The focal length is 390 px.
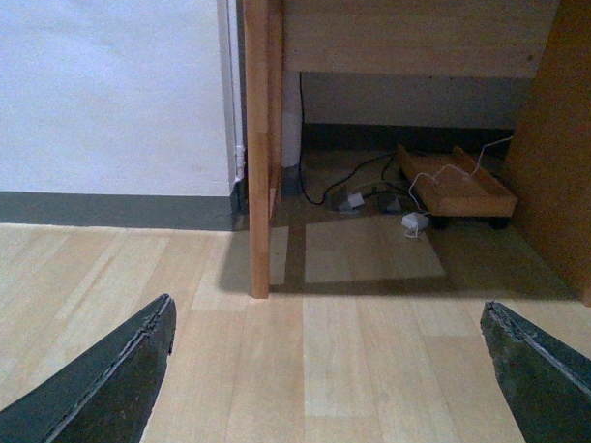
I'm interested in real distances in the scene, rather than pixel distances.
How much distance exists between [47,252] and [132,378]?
1.112 meters

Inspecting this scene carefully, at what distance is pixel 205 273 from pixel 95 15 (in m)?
0.665

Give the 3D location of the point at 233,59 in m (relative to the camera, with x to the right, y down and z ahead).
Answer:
(-0.150, -0.392, 0.939)

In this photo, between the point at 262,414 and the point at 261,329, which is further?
the point at 261,329

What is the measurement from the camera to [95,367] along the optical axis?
0.232 feet

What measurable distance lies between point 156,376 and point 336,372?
0.661 metres

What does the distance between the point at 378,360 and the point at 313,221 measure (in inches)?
20.68

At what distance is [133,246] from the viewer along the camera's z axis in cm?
103.8

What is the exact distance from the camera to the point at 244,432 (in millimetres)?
591

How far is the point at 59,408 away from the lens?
0.202ft

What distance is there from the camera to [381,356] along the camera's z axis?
0.732 meters

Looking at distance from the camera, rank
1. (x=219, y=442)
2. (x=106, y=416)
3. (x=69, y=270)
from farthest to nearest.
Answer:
1. (x=69, y=270)
2. (x=219, y=442)
3. (x=106, y=416)

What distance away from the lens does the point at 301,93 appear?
3.895ft

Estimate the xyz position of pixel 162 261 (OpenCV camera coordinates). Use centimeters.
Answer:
(-34.0, 10.3, 97.9)

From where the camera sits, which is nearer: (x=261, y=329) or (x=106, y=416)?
(x=106, y=416)

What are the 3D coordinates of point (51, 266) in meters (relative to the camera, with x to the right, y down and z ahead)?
(-0.607, 0.112, 0.948)

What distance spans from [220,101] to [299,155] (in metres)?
0.365

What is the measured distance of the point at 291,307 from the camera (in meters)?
0.845

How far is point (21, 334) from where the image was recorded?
758 millimetres

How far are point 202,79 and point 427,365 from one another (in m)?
0.828

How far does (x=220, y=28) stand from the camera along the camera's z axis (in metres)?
0.904

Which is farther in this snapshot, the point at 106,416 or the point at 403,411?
the point at 403,411

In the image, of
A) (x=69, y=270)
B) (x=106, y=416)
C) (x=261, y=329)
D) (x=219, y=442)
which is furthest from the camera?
(x=69, y=270)
